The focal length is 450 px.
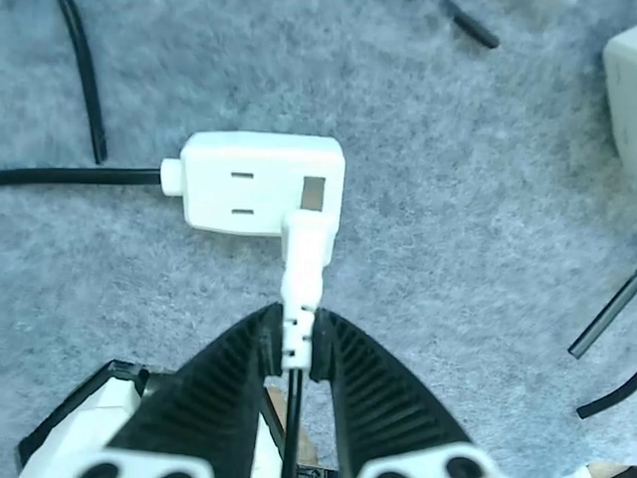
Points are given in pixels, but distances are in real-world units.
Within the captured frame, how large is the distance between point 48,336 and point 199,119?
113mm

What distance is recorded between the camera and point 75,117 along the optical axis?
0.141m

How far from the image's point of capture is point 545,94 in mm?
144

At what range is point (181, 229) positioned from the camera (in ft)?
0.534

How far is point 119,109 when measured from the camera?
0.461 ft

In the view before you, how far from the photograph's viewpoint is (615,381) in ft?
0.688

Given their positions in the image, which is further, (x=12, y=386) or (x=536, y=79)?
(x=12, y=386)

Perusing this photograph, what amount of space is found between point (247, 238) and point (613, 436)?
0.213 m

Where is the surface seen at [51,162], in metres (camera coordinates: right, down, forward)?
(-0.091, -0.025, 0.148)

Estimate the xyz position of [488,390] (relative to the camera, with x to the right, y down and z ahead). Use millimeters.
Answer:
(73, 70, 209)

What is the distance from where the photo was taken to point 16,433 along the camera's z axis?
20.5cm

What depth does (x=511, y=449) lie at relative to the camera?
0.754ft

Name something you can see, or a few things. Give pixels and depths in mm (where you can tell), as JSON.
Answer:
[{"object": "outlet block", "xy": [250, 183], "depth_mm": 135}, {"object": "grey carpet", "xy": [478, 199], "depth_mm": 161}, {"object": "black cord", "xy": [81, 178]}, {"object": "white plug", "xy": [301, 270], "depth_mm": 129}]

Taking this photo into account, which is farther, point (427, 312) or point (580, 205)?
point (427, 312)

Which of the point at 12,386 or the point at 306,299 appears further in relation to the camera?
the point at 12,386

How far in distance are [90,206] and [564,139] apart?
0.539 feet

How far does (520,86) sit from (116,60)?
12.4 centimetres

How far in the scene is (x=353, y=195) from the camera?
6.23 inches
